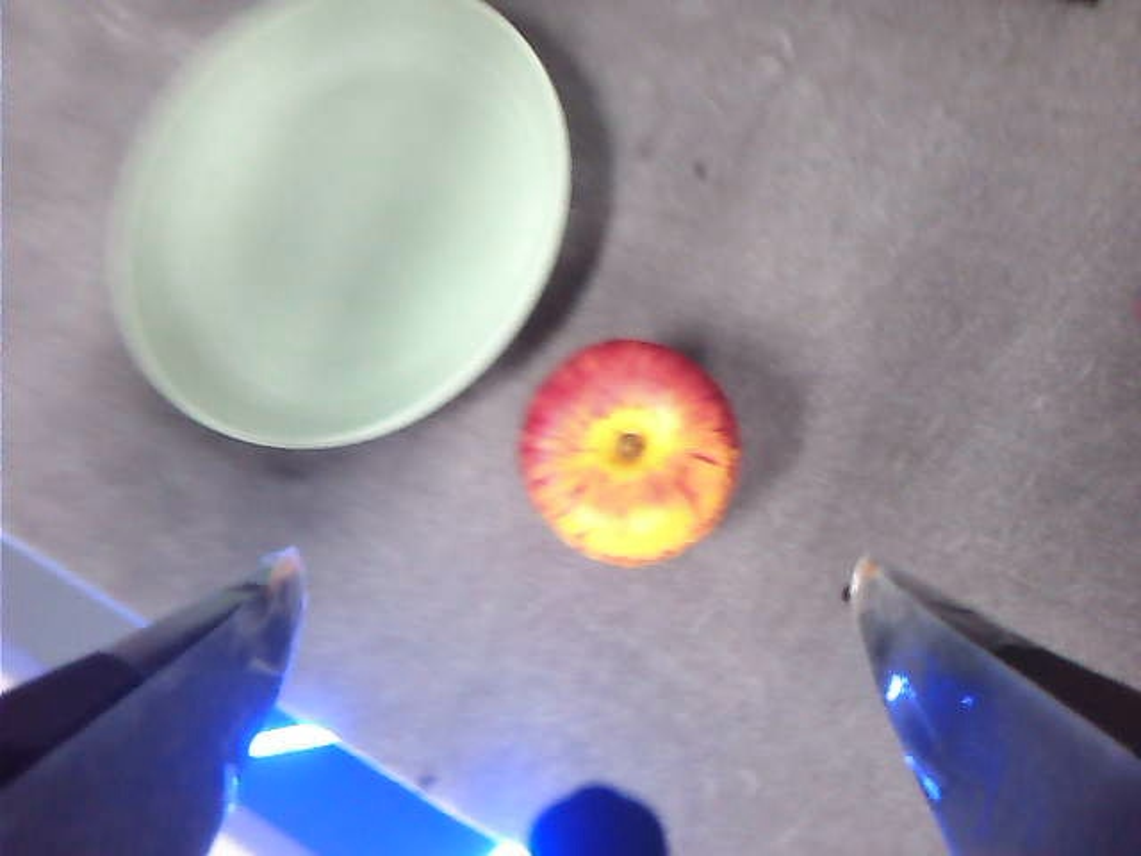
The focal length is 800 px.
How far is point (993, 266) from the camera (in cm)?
27.5
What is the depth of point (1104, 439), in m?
0.258
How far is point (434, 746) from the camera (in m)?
0.296
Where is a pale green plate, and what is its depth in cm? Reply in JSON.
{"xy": [346, 186], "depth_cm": 34.9}
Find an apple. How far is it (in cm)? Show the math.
Pixel: (632, 444)
Opposite edges: (560, 367), (702, 537)
Span in the image = √((702 − 560)² + (537 − 367)²) = 222 px
Physical span ≈ 6.6 cm
Depth = focal length × physical span / span in the image = 800 × 6.6 / 222 = 23.8 cm
